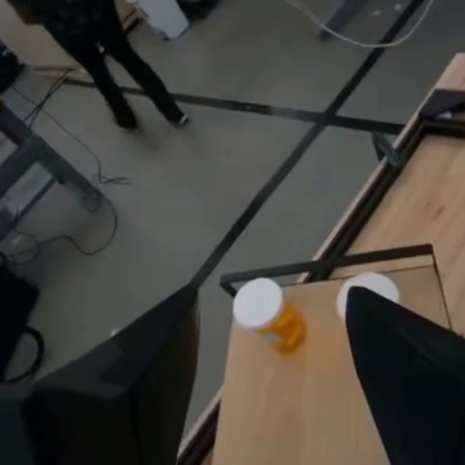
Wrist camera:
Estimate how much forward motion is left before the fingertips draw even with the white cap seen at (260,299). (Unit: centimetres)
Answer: 21.1 cm.
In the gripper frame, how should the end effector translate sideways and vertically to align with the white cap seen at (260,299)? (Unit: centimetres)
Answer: Right 0.4 cm and down 11.1 cm.
